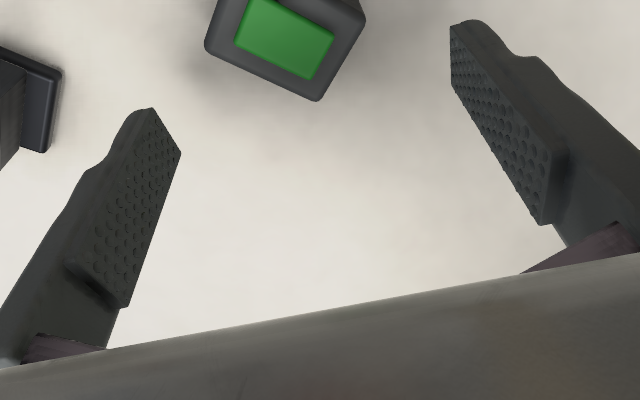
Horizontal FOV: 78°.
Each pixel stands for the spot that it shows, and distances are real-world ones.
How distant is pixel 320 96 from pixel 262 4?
0.150 feet

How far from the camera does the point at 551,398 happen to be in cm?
3.7

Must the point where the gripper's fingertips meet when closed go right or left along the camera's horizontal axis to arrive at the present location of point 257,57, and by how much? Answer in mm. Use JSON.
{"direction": "left", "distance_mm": 19}

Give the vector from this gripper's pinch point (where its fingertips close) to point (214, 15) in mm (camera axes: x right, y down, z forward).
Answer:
(-34, -33, 9)

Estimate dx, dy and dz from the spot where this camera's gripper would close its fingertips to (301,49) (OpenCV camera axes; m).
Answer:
(-0.001, -0.022, 0.014)

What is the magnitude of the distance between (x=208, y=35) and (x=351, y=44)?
5.7 centimetres

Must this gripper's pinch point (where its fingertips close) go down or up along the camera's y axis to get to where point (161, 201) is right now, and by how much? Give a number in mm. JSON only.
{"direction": "down", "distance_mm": 38}

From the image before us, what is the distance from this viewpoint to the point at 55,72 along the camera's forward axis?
0.602 ft

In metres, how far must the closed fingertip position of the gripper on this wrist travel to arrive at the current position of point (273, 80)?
0.033

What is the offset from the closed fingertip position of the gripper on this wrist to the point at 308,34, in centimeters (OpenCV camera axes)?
(0.2, -2.7, 1.0)

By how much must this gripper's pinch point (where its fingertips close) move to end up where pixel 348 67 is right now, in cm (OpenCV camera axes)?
(2.1, -2.9, 5.4)

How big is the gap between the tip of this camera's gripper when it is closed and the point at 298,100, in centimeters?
6.6

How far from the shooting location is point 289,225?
0.270 meters

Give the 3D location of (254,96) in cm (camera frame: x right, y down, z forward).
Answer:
(-3.4, -5.3, 20.3)

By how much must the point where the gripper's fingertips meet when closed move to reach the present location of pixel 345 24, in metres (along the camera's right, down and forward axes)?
(0.016, -0.031, 0.013)

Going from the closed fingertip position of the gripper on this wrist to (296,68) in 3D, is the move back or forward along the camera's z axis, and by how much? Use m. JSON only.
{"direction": "forward", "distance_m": 0.019}

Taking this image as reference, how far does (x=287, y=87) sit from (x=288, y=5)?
3.4cm

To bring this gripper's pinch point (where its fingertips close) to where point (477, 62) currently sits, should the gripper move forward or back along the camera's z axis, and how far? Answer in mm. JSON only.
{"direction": "back", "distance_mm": 34}

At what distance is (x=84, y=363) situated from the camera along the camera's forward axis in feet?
0.177

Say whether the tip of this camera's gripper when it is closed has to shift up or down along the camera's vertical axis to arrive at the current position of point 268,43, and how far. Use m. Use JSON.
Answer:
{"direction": "up", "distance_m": 0.024}
